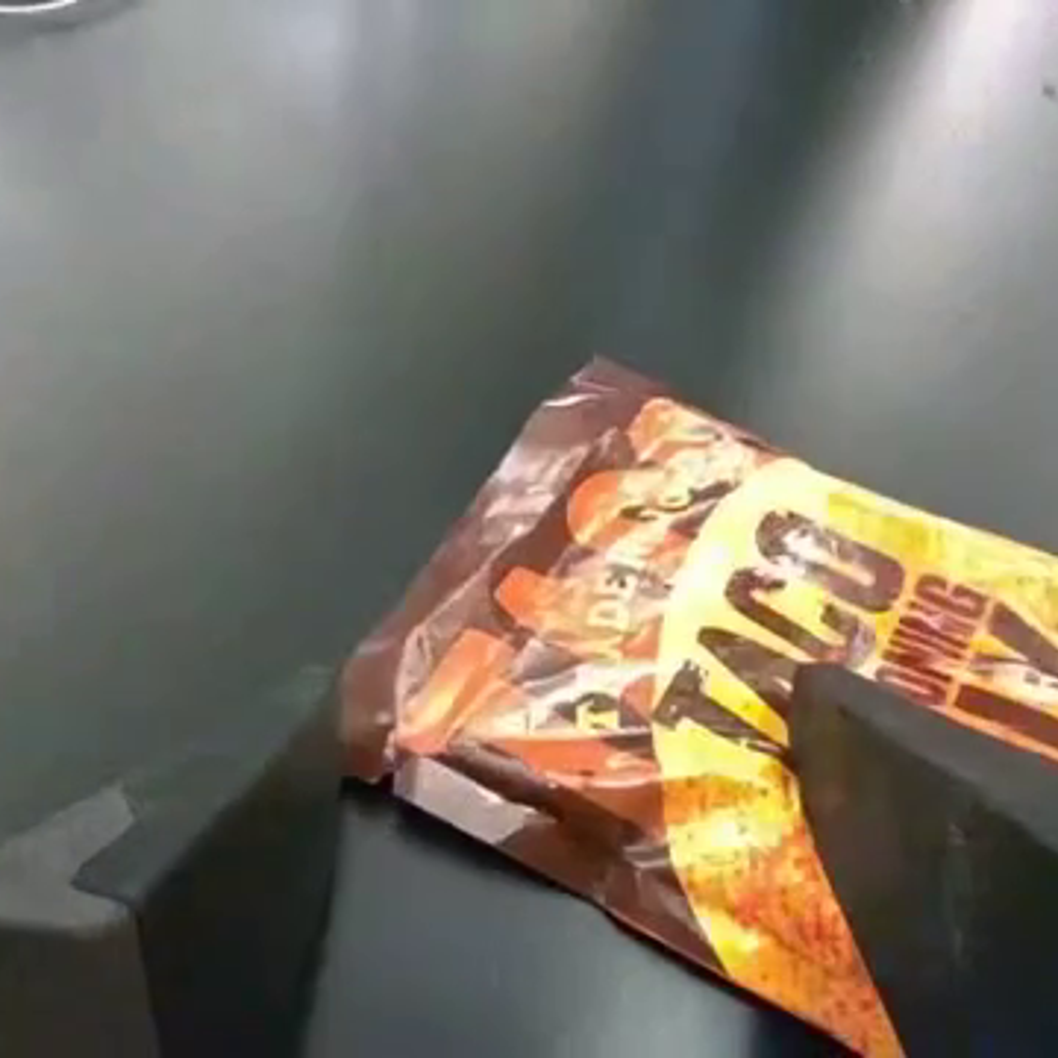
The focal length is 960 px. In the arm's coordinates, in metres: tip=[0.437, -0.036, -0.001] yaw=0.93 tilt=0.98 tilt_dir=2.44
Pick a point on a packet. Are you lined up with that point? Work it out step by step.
Packet: at (662, 562)
Spot straight below the gripper: (572, 704)
Offset right in the picture ≈ 0.012 m
Offset up in the picture ≈ 0.018 m
Picture right, in the arm's axes = (cos(yaw), sin(yaw)) = (cos(0.93), sin(0.93)) = (0.598, 0.802)
Picture up, in the arm's axes = (-sin(yaw), cos(yaw)) = (-0.802, 0.598)
Move = offset right * picture right + offset up * picture up = 0.012 * (0.598, 0.802) + 0.018 * (-0.802, 0.598) = (-0.007, 0.020) m
Goal = tip + move = (0.437, -0.036) + (-0.007, 0.020) = (0.430, -0.016) m
Distance to move = sqrt((-0.007)^2 + 0.020^2) = 0.021 m
Lined up (within 0.02 m)? 0.021 >= 0.02, so no
